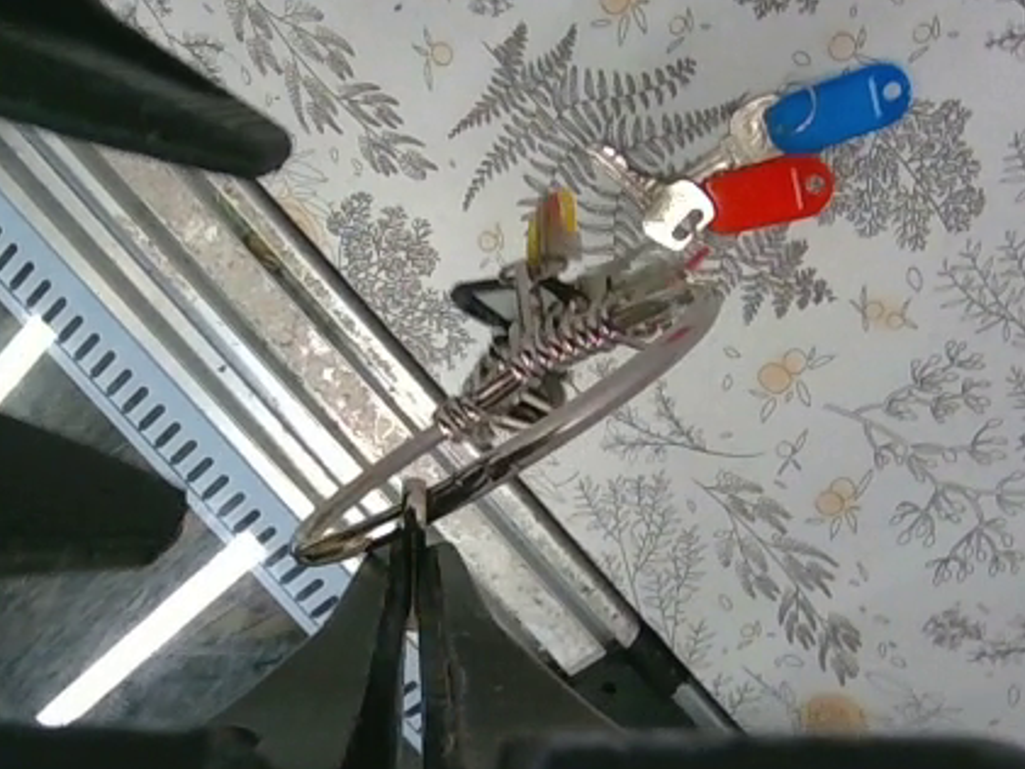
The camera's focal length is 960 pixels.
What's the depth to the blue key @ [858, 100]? ~0.330 meters
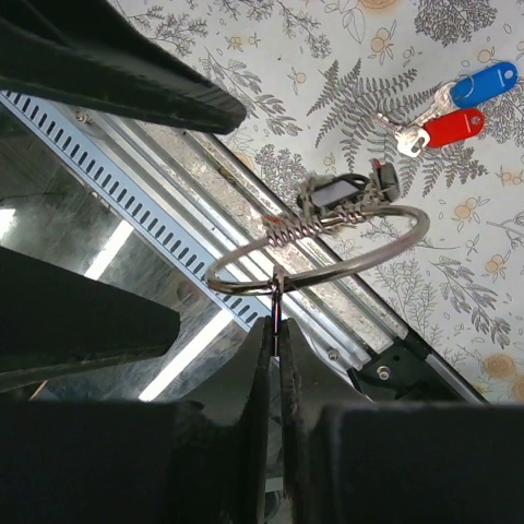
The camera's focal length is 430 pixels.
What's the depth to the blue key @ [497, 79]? ~0.321 meters
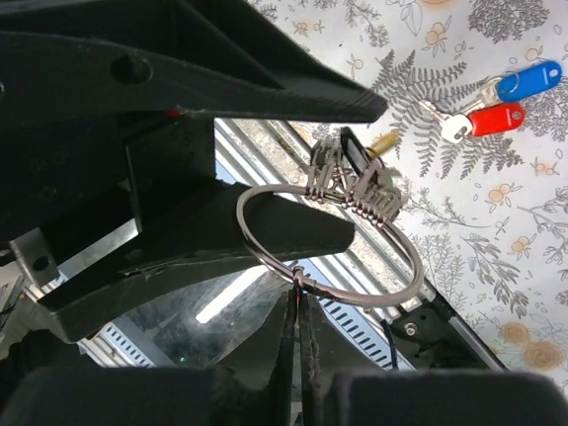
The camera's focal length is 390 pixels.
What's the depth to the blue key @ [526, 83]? ~0.316 meters
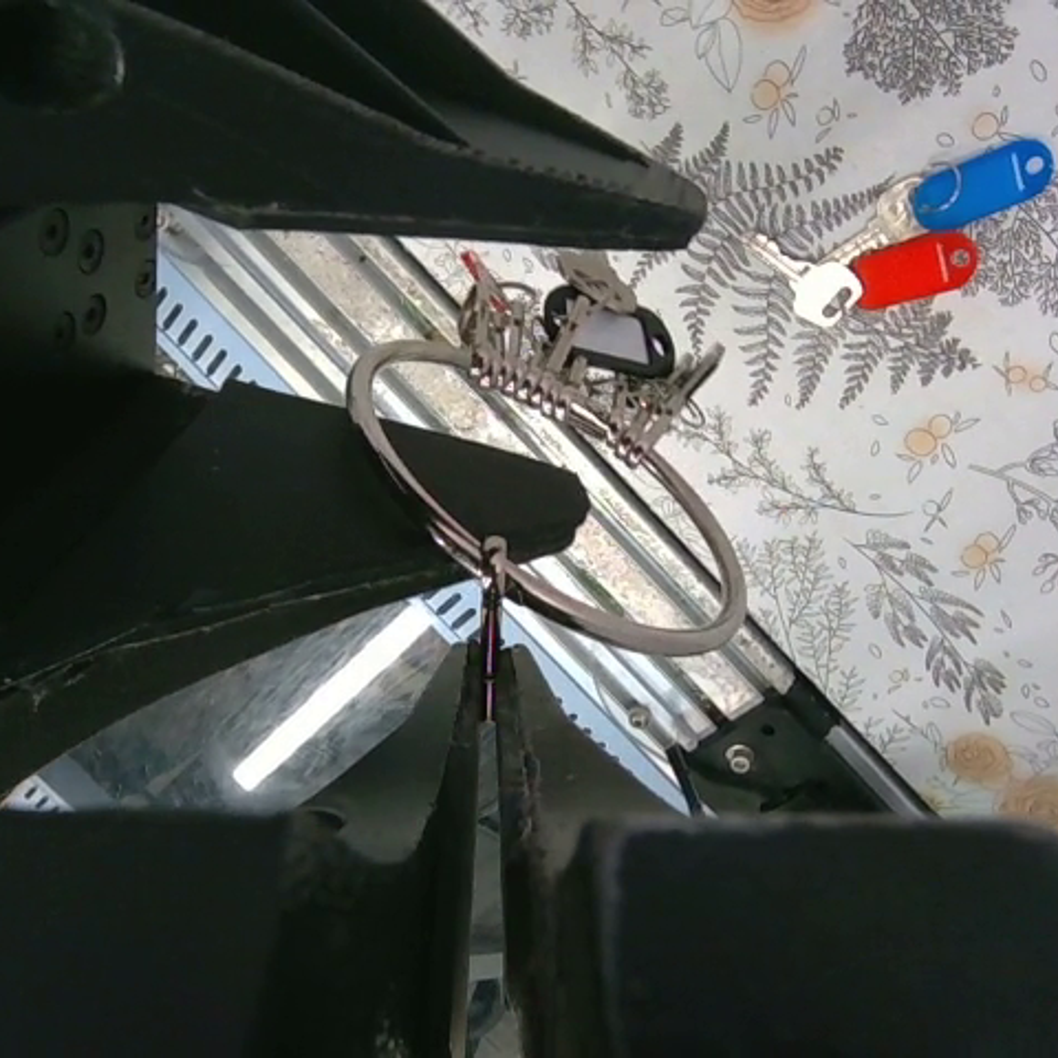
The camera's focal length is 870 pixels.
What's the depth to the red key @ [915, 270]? ~0.331 meters
